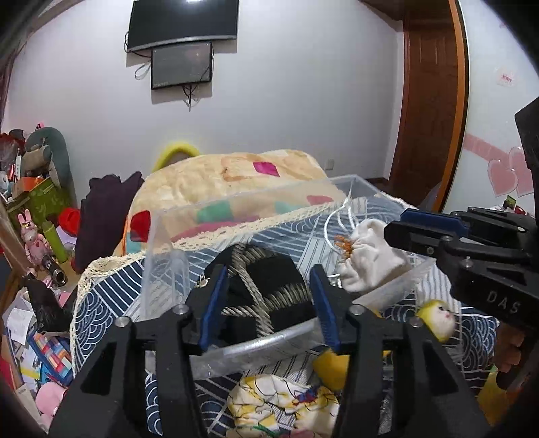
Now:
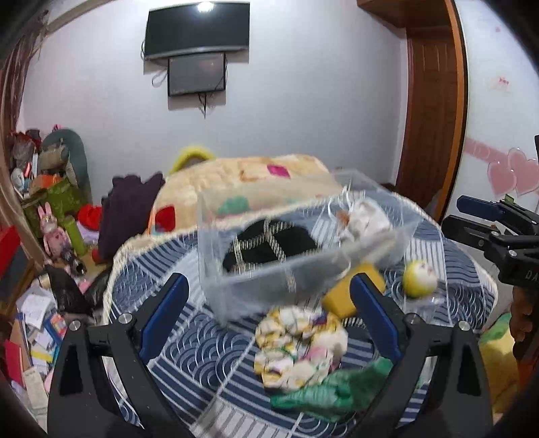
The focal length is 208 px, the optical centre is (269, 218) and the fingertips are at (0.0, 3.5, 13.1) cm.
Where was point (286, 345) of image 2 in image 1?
[264, 420]
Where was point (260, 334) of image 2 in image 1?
[233, 403]
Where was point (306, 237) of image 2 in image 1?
[292, 272]
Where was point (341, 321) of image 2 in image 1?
[334, 394]
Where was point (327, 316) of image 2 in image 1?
[317, 391]
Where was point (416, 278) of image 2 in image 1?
[434, 326]
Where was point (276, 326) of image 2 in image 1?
[252, 397]
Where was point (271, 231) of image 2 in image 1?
[244, 264]
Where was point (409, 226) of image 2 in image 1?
[427, 263]
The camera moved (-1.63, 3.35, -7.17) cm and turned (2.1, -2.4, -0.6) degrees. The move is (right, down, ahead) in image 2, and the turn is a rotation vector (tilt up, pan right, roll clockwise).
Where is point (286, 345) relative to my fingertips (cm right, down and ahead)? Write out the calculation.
Same point in image 1: (264, 420)
Lens distortion: too large to triangulate
Depth by eye ≈ 16.0 cm
Right of the camera ≈ 1.5 cm
Down from the camera ≈ 11.4 cm
Offset = (right, down, depth) − fingertips = (1.5, 11.4, 16.0) − (0.0, 3.5, 13.1) = (1.5, 7.9, 2.9) cm
Between the fingers? no
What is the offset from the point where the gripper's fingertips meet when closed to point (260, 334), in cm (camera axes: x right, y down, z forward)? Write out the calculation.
Same point in image 1: (233, 403)
Lens distortion: too large to triangulate
Depth by eye ≈ 17.7 cm
Right of the camera ≈ -0.8 cm
Down from the camera ≈ 11.1 cm
Offset = (right, down, depth) − fingertips = (-0.8, 11.1, 17.7) − (0.0, 3.5, 13.1) = (-0.8, 7.6, 4.6) cm
Between the fingers? no
